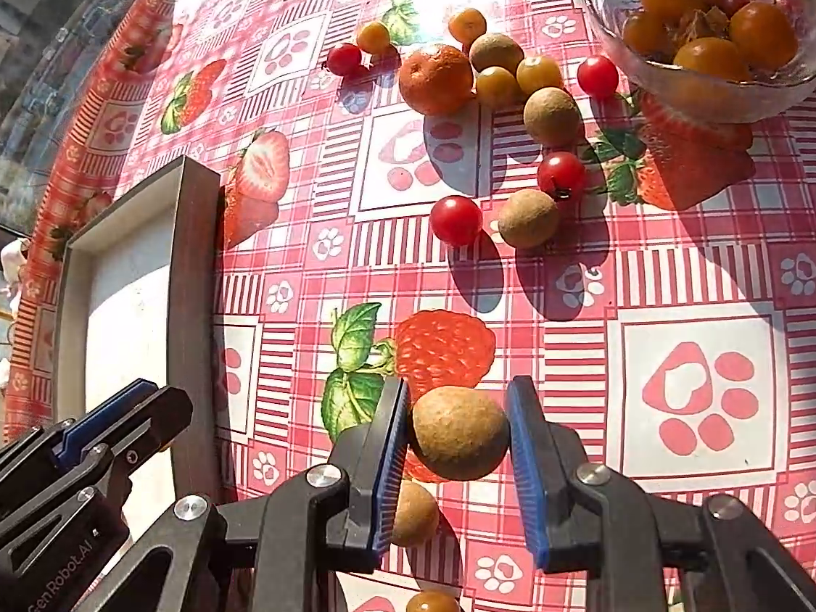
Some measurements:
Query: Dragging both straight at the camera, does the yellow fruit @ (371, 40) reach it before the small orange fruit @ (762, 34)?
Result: no
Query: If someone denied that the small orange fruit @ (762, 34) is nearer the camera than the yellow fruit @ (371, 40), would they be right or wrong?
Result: wrong
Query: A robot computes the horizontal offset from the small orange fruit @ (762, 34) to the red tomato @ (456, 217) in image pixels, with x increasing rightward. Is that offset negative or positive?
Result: negative
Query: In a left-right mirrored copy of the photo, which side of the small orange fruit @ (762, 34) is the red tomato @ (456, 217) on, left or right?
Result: right
